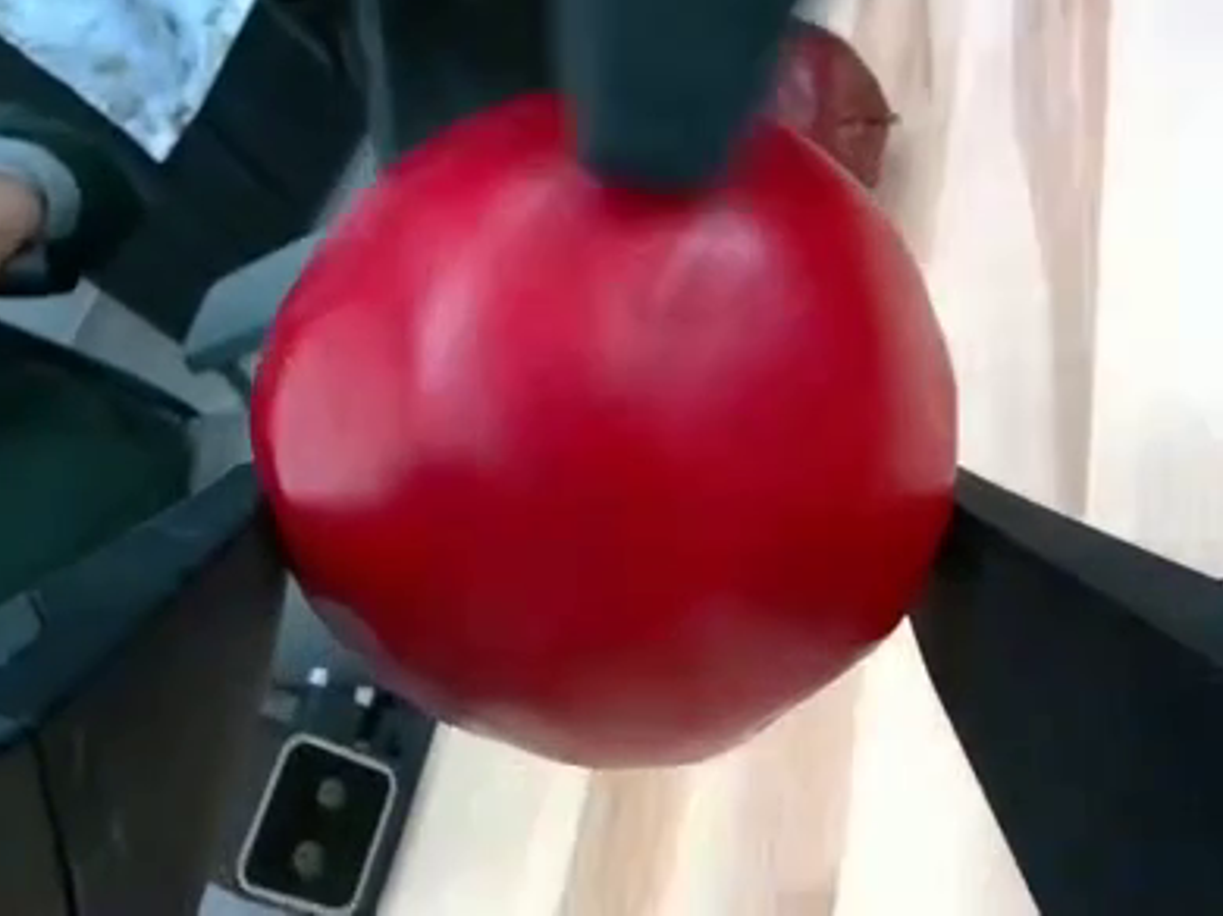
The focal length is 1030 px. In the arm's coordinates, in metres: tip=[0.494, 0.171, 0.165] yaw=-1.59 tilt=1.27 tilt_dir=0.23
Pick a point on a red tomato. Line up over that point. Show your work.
Red tomato: at (606, 396)
Spot straight below the gripper: (622, 519)
Error right in the picture ≈ 0.016 m
Error up in the picture ≈ -0.014 m (measured parallel to the ground, though from here the point appears above the landing spot)
Picture right, in the arm's axes = (cos(yaw), sin(yaw)) = (cos(-1.59), sin(-1.59)) = (-0.019, -1.000)
Picture up, in the arm's axes = (-sin(yaw), cos(yaw)) = (1.000, -0.019)
Move = error right × picture right + error up × picture up = 0.016 × (-0.019, -1.000) + (-0.014) × (1.000, -0.019) = (-0.014, -0.016) m
Goal = tip + move = (0.494, 0.171) + (-0.014, -0.016) = (0.480, 0.155) m
Length of the move = √((-0.014)² + (-0.016)²) = 0.021 m
Lined up before the move (within 0.02 m)? 0.021 ≥ 0.02, so no
